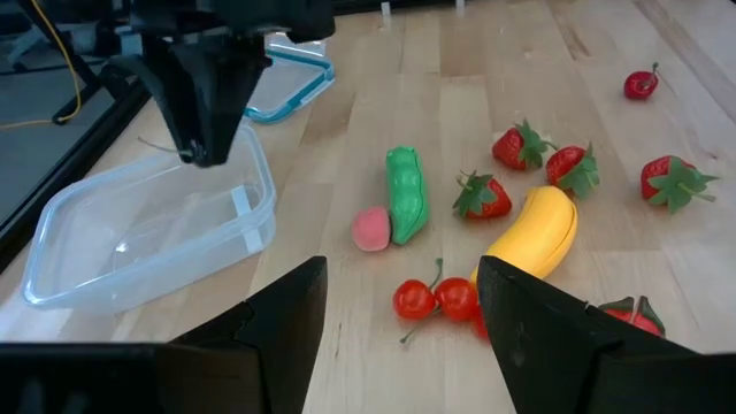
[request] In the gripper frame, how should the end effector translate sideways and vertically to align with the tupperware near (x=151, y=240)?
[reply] It's 20.1 centimeters to the left and 7.8 centimeters down in the gripper's frame.
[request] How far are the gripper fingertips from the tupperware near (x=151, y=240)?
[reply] Around 29.0 centimeters, I'd say.
